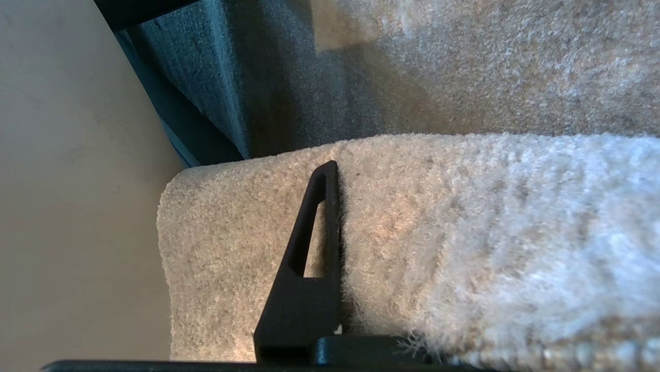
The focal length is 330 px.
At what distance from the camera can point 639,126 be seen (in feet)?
0.681
